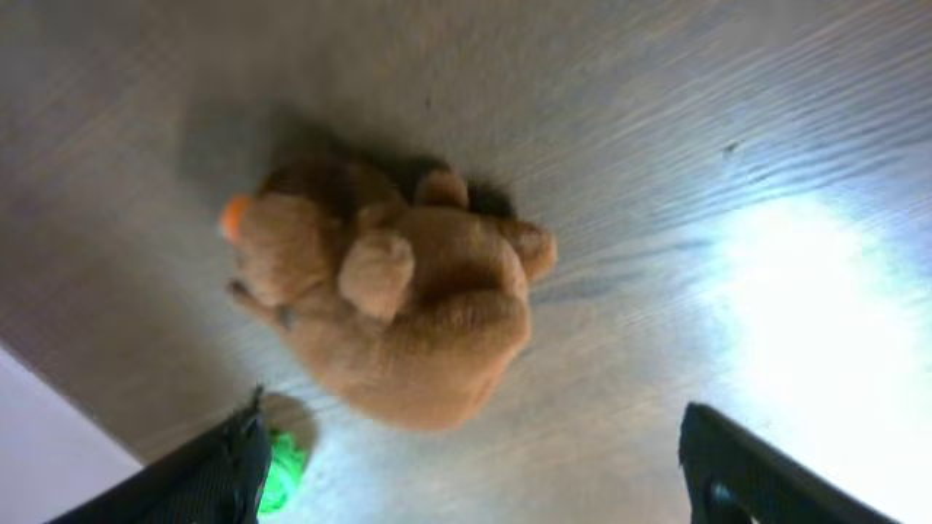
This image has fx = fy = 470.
Estimate the camera-relative 3D coordinates of the green ball. Units: inches. Axes: x right, y down, z forward.
Answer: (-4.0, 4.7, 10.5)
I need the 3D location of the plush in the camera's coordinate frame (x right, y down, z forward). What is it in inches?
Answer: (-0.9, 0.6, 5.9)
